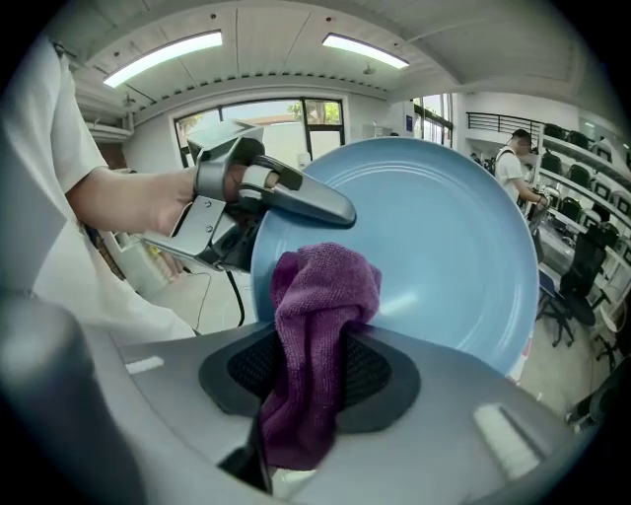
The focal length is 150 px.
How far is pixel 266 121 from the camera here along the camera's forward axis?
2.550m

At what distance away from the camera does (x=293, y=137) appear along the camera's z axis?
113.69 inches

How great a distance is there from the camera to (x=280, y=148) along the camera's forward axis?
2.928 m

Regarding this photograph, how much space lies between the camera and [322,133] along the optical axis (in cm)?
301.9

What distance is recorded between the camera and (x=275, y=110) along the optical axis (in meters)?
2.479

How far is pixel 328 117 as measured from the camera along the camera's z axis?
9.355 ft

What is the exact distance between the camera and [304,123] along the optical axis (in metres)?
2.770

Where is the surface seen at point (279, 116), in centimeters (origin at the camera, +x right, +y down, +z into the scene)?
(-67.7, -283.2, 257.4)

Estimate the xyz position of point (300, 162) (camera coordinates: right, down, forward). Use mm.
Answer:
(-213, -1706, 2726)

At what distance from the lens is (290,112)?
258.7 centimetres

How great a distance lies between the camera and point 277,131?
8.946 ft

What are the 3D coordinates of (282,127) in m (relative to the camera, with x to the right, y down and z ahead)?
(-0.621, -2.630, 2.716)
